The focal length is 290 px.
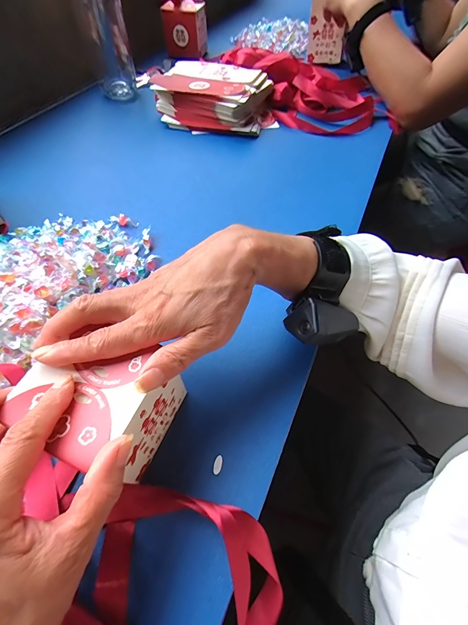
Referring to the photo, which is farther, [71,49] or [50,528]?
[71,49]

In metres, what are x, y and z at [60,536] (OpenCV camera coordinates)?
(-0.082, 0.106, 0.139)

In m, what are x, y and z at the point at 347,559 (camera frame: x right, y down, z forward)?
(0.152, 0.329, 0.388)

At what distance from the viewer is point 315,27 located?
2.284 feet

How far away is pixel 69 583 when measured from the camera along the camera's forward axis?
134mm

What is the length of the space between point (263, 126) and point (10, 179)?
43.9cm

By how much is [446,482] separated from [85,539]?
0.252 meters

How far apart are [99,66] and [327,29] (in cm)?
54.1

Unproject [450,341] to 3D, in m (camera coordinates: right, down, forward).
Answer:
(0.183, 0.025, 0.243)

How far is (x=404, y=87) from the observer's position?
1.703 feet

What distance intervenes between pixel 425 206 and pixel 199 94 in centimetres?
62.4

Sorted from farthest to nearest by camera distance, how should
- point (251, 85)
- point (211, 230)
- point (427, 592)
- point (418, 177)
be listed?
1. point (418, 177)
2. point (251, 85)
3. point (211, 230)
4. point (427, 592)

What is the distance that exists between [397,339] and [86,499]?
0.271m

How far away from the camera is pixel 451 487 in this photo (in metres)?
0.219

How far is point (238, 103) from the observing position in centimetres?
48.9

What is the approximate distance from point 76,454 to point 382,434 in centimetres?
55.9

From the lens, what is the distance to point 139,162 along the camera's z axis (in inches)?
18.23

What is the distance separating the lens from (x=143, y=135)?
0.506m

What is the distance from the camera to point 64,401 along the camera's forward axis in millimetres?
175

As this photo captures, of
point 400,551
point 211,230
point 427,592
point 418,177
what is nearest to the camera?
point 427,592

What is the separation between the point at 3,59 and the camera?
1.623 feet

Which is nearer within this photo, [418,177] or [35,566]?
[35,566]

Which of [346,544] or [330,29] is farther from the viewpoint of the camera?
[330,29]
